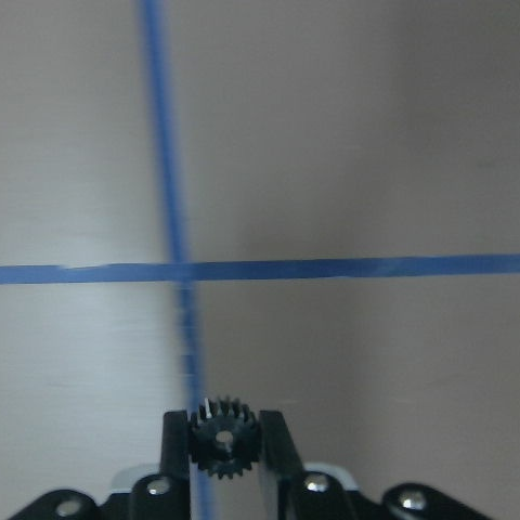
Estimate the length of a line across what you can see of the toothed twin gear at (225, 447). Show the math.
Real size ≈ 2.2 cm
Edges: (225, 399), (225, 475)
Apparent size = 475 - 399 = 76 px
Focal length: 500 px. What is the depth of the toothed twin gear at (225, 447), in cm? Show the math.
Depth = focal length × real size / apparent size = 500 × 2.2 / 76 = 14.5 cm
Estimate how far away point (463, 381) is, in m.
0.271
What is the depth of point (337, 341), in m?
0.277
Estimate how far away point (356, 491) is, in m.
0.123
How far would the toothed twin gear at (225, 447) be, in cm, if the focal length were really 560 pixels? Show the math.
Depth = focal length × real size / apparent size = 560 × 2.2 / 76 = 16.2 cm
